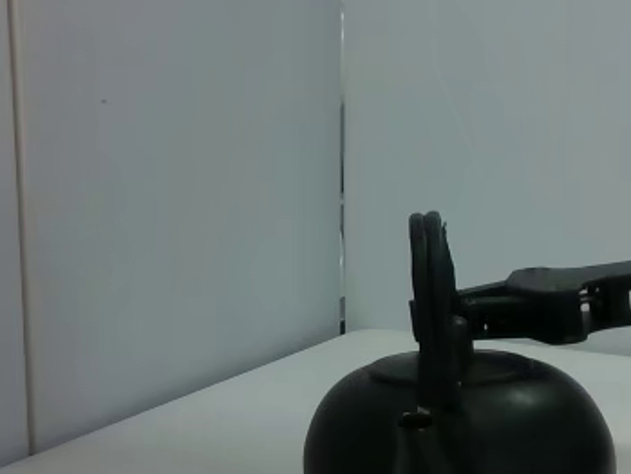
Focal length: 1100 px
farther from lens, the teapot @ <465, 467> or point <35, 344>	point <35, 344>
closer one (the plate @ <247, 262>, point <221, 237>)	not found
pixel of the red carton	not visible
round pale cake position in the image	not in the image
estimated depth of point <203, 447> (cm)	66
